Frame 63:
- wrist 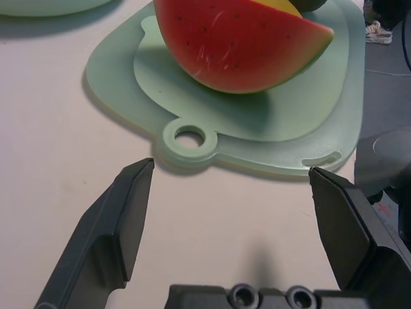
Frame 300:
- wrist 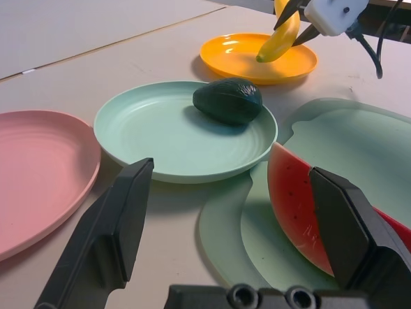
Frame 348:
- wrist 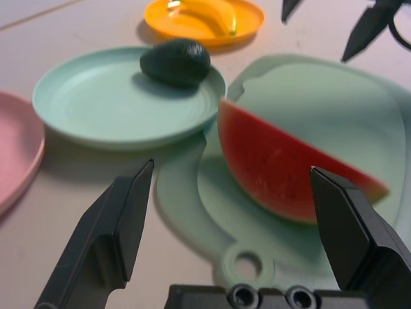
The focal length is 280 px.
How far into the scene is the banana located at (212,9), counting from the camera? Its depth is about 46.3 cm.
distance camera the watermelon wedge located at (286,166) Roughly 17.6 cm from the viewpoint.
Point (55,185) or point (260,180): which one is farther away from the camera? Point (55,185) is farther.
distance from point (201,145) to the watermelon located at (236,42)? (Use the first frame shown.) Approximately 6.4 cm.
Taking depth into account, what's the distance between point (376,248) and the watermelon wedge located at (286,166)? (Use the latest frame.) Somewhere around 10.2 cm.
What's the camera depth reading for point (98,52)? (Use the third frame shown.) That's 33.0 cm.
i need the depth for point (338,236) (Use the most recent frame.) Somewhere near 9.7 cm.
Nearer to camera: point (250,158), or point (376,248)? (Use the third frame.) Point (376,248) is the nearer one.
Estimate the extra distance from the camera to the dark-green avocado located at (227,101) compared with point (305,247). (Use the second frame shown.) Estimated 12.1 cm.
